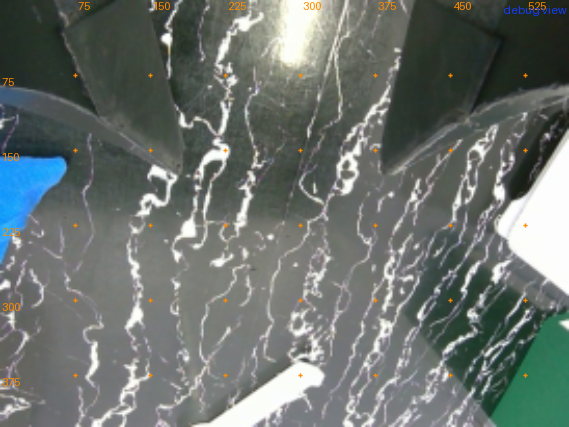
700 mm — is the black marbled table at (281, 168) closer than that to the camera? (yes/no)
yes
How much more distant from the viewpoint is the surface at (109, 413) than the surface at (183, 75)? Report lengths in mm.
132
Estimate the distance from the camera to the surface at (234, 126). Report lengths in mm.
286
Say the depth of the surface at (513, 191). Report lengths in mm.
427
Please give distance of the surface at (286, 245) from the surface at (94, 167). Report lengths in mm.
188
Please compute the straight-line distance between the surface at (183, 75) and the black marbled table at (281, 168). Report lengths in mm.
113
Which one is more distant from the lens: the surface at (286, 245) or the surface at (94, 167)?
surface at (286, 245)
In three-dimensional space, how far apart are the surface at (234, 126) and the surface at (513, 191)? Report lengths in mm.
358
